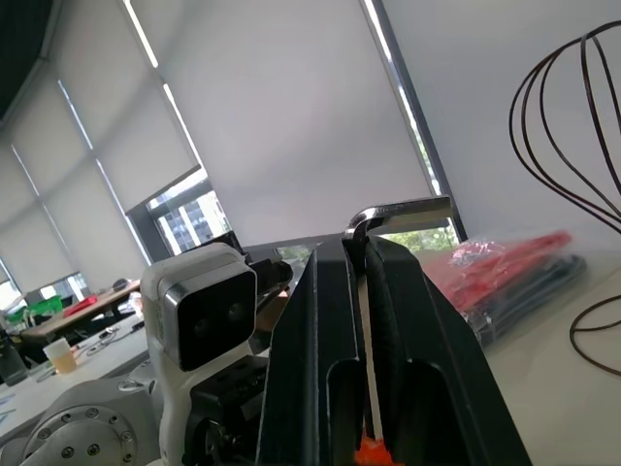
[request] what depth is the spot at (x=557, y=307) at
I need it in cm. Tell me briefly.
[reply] The spot at (x=557, y=307) is at a depth of 46.3 cm.
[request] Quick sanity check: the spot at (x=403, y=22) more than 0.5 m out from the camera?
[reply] Yes.
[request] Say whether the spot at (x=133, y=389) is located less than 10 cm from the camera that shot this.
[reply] No.
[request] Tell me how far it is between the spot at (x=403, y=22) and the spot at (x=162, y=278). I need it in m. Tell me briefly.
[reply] The estimated distance from the spot at (x=162, y=278) to the spot at (x=403, y=22) is 1.055 m.
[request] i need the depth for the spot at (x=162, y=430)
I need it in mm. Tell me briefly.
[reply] From where the picture was taken, the spot at (x=162, y=430) is about 176 mm away.
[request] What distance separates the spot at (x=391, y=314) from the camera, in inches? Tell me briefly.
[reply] The z-distance from the camera to the spot at (x=391, y=314) is 2.6 in.
